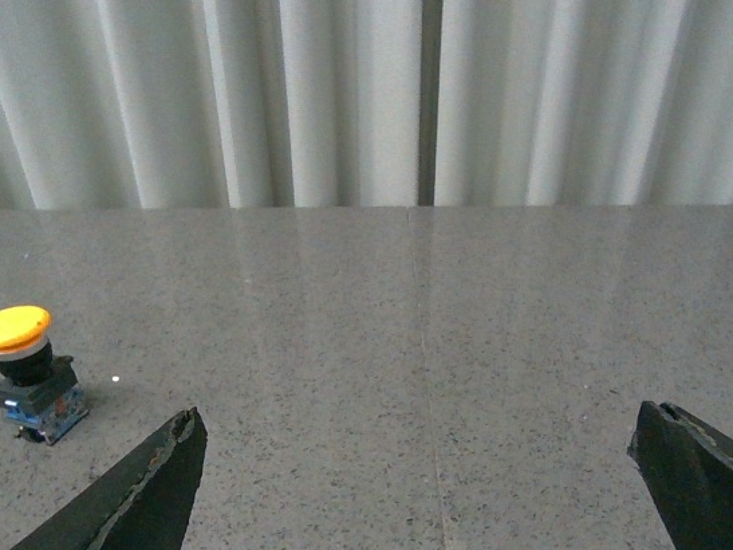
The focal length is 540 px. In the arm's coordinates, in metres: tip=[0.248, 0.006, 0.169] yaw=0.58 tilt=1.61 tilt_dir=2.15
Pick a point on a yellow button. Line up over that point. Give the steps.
Yellow button: pixel (24, 372)
Where the gripper would land: below the image
Offset right in the image ≈ -0.197 m
Offset up in the image ≈ 0.164 m
Image right, in the arm's axes = (cos(yaw), sin(yaw)) = (cos(0.58), sin(0.58)) = (0.836, 0.548)
Image up, in the arm's axes = (-sin(yaw), cos(yaw)) = (-0.548, 0.836)
Move = offset right · image right + offset up · image up = -0.197 · (0.836, 0.548) + 0.164 · (-0.548, 0.836) = (-0.255, 0.029) m
Goal = tip + move = (0.248, 0.006) + (-0.255, 0.029) = (-0.007, 0.035) m
Length of the move = √((-0.255)² + 0.029²) = 0.257 m
Lined up already (within 0.02 m)? 0.257 ≥ 0.02, so no
